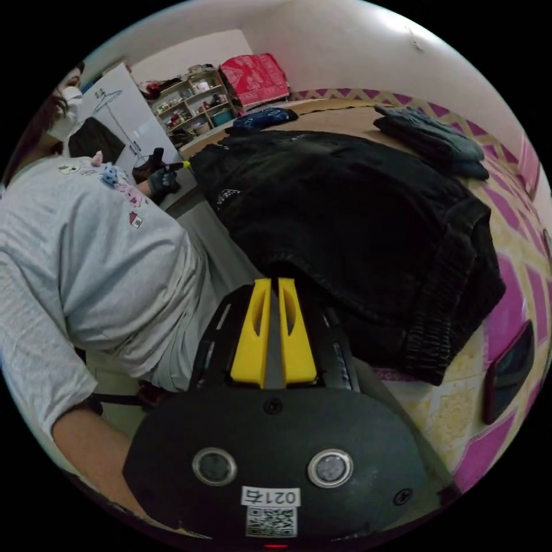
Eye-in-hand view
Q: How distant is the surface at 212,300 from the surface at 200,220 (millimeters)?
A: Around 400 millimeters.
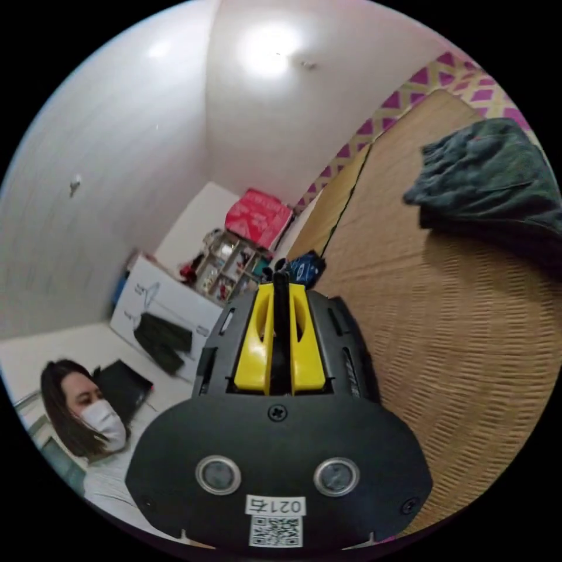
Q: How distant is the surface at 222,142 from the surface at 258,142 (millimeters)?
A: Around 716 millimeters.
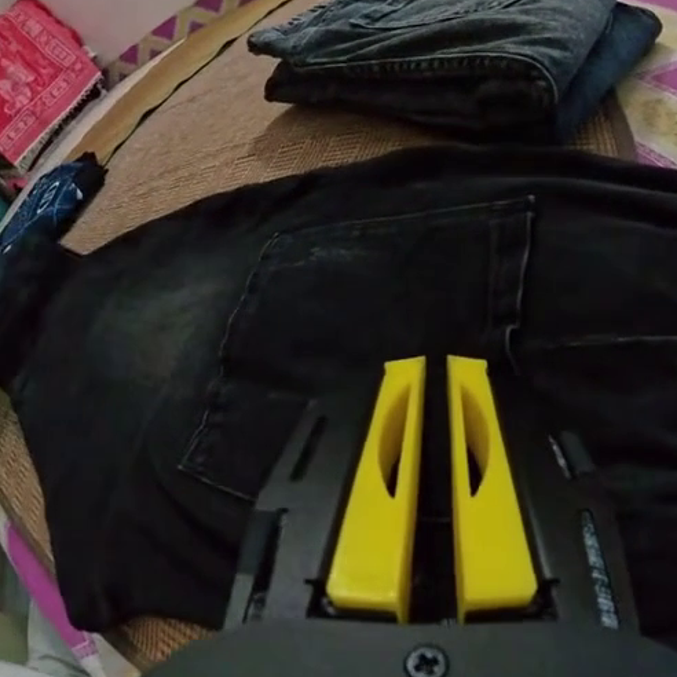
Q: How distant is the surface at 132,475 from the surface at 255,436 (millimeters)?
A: Around 118 millimeters.
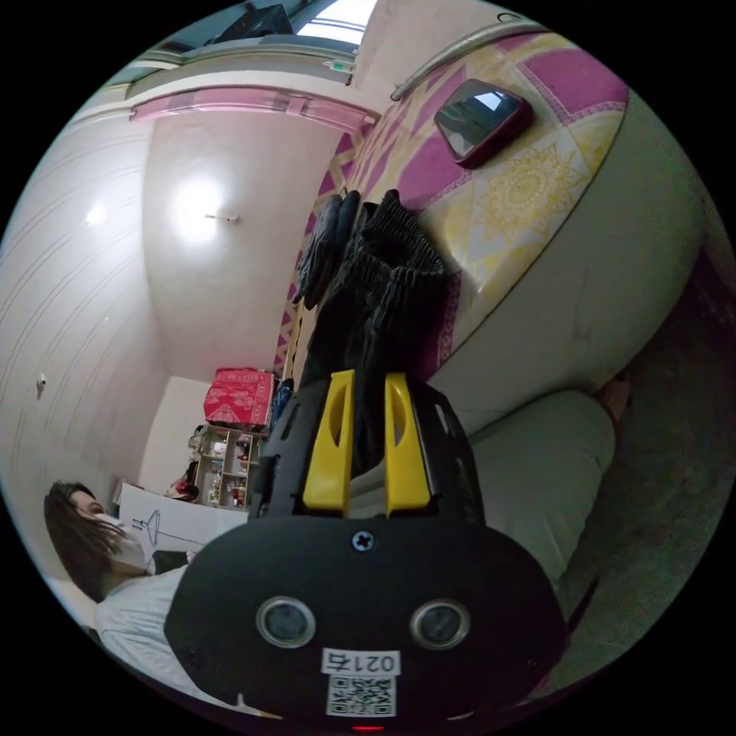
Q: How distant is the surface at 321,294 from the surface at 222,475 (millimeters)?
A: Around 3160 millimeters.
